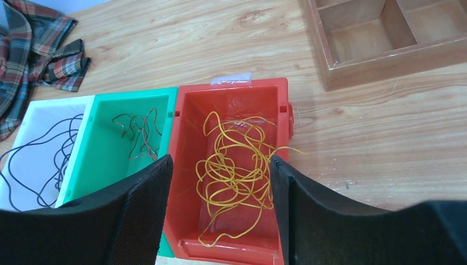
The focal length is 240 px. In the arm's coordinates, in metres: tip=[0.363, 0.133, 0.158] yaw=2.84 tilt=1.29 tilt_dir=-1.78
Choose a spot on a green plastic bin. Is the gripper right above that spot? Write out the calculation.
Green plastic bin: at (102, 157)
Spot straight below the gripper: (261, 193)
Error right in the picture: about -0.195 m
Error up in the picture: about 0.046 m
Picture right, in the arm's axes = (cos(yaw), sin(yaw)) = (cos(2.84), sin(2.84)) = (-0.955, 0.297)
Picture up, in the arm's axes = (-sin(yaw), cos(yaw)) = (-0.297, -0.955)
Move = error right * picture right + error up * picture up = -0.195 * (-0.955, 0.297) + 0.046 * (-0.297, -0.955) = (0.173, -0.102) m
Target = tip + move = (0.363, 0.133) + (0.173, -0.102) = (0.536, 0.031) m
Distance to move = sqrt(0.173^2 + (-0.102)^2) = 0.201 m
Lined up (within 0.02 m)? 0.201 >= 0.02, so no
